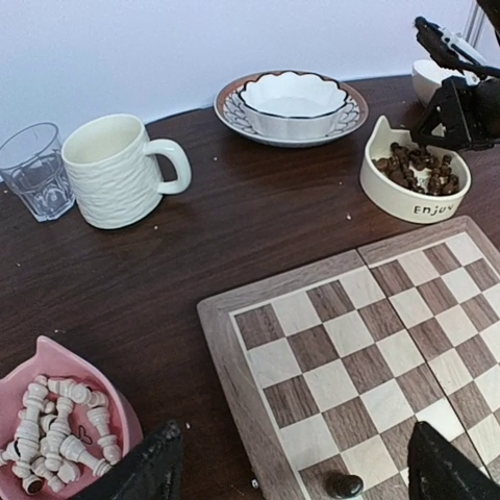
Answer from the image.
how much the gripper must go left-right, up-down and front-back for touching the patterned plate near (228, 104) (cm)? left: 8.9 centimeters, up: 9.8 centimeters and forward: 40.5 centimeters
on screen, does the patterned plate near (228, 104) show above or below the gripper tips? above
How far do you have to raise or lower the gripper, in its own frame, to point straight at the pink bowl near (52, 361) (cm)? down: 6.9 centimeters
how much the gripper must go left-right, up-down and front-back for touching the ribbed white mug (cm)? left: 16.9 centimeters, up: 3.7 centimeters and forward: 23.3 centimeters
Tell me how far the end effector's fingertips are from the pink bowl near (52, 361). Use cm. 21.6 centimeters
